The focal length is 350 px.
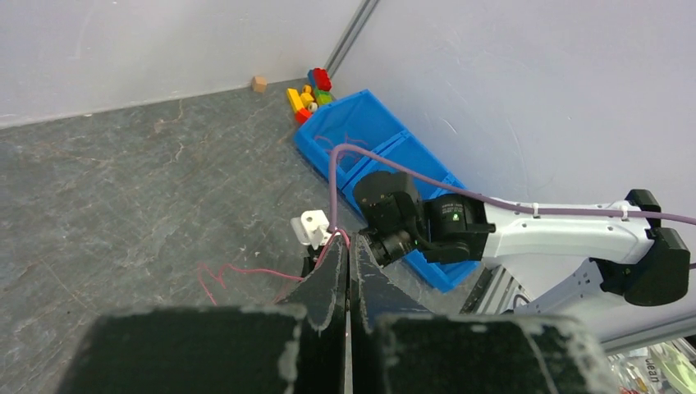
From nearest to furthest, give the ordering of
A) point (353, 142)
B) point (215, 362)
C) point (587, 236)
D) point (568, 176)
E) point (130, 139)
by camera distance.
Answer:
point (215, 362), point (587, 236), point (130, 139), point (568, 176), point (353, 142)

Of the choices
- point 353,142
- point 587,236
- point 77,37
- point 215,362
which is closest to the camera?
point 215,362

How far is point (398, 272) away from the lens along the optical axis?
0.743 meters

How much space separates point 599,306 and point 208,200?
62.5 cm

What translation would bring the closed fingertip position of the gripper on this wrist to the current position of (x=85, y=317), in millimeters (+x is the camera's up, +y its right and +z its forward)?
(-127, -324, 278)

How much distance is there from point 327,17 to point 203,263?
63.5 cm

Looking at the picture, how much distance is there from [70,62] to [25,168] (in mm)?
162

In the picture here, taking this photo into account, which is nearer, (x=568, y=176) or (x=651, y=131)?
(x=651, y=131)

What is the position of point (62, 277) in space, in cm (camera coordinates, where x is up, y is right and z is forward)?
(-10.0, -36.4, 43.8)

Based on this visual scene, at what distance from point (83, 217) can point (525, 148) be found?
859 mm

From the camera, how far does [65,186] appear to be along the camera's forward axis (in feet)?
1.638

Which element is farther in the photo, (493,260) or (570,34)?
(493,260)

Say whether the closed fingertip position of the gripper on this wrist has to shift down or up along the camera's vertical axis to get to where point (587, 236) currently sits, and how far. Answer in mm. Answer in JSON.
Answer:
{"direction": "down", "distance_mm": 26}

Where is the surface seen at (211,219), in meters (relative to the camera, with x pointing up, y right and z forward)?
(-0.038, -0.238, 0.590)

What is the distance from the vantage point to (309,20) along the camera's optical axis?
801mm

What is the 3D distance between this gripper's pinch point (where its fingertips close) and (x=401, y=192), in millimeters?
261

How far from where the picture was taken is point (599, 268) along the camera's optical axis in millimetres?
476

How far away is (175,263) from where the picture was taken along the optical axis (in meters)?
0.519

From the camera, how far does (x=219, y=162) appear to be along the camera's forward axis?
0.665 m

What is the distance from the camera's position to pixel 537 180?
32.70 inches

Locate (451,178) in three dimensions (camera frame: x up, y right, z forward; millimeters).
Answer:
(45, 236, 857)

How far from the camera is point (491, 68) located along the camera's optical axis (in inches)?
31.53

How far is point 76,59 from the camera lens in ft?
1.654

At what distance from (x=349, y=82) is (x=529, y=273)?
0.723 metres

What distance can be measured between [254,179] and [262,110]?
0.209 meters

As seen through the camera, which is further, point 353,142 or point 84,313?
point 353,142

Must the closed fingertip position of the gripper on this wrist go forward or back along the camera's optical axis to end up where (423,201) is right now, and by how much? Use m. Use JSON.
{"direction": "forward", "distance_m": 0.315}
